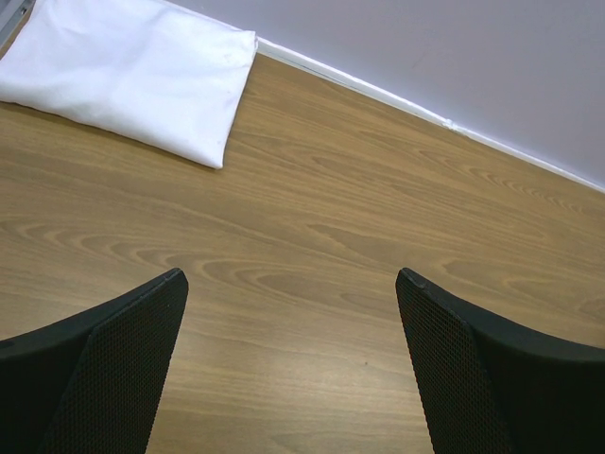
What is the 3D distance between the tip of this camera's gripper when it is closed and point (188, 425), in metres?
0.242

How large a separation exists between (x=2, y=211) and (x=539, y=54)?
631 millimetres

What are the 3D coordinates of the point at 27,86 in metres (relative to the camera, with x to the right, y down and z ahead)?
(-0.262, -0.137, 0.345)

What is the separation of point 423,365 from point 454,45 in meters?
0.491

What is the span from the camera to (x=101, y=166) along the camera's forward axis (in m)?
0.372

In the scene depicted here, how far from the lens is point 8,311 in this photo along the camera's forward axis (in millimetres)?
302

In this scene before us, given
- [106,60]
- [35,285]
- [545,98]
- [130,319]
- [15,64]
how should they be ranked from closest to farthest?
[130,319], [35,285], [15,64], [106,60], [545,98]

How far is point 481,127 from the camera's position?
60.2 centimetres

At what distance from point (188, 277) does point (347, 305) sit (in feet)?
0.564

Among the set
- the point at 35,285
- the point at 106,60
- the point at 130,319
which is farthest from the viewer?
the point at 106,60

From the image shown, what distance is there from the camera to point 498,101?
554mm

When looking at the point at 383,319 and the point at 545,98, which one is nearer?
the point at 383,319

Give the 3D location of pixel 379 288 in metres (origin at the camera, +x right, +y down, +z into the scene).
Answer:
(0.087, 0.067, 0.431)

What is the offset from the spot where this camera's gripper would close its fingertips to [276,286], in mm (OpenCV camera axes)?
(-24, 39, 241)

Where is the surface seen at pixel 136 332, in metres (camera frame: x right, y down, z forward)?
(-0.048, 0.029, 0.106)

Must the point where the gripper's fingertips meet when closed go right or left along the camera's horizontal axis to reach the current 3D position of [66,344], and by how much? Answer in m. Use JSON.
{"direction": "left", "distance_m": 0.044}

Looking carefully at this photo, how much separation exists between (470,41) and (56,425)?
55.8cm

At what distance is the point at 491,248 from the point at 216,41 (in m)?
0.454

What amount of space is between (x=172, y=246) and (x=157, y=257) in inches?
0.71

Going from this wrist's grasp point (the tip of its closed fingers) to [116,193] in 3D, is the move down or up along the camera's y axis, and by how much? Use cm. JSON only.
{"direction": "up", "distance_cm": 5.7}

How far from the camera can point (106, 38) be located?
0.393m

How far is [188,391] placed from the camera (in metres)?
0.326

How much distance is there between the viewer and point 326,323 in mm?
394

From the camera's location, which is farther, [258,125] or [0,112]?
[258,125]

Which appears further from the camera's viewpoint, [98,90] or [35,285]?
[98,90]

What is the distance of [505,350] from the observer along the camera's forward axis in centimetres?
7.1

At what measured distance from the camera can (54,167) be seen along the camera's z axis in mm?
355
